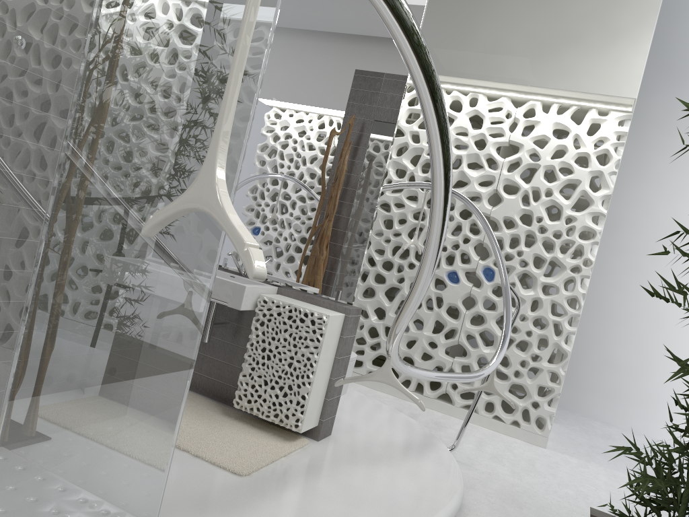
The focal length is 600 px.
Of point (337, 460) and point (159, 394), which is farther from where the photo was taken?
point (337, 460)

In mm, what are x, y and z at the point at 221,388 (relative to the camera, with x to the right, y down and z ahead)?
(-822, 867, 3972)

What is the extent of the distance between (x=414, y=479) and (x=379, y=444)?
1.64 feet

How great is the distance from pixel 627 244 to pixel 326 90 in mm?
5003

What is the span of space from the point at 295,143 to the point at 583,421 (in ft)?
16.8

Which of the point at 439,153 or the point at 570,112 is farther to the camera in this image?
the point at 570,112

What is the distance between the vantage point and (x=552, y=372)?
5636 mm

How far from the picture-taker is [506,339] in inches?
160

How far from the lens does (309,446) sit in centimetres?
357

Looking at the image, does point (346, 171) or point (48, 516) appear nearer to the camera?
point (48, 516)

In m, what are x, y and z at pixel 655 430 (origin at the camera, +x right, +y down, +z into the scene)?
(3.68, 2.04, 7.08)

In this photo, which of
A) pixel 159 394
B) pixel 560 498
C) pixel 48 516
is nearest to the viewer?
pixel 48 516

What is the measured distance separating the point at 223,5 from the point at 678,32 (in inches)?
283

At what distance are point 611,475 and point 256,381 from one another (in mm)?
3272

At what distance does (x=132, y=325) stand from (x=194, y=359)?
0.41 meters

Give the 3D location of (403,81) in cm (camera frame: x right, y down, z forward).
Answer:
(37, -112, 376)

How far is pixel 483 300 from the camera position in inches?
226

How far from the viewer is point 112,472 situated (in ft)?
6.53

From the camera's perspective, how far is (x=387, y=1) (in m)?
1.14

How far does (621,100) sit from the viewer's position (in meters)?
5.22

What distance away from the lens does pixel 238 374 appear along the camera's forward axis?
3.93 meters

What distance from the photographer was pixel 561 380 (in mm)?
5390

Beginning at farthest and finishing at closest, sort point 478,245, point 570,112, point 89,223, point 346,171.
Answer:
point 478,245 → point 570,112 → point 346,171 → point 89,223
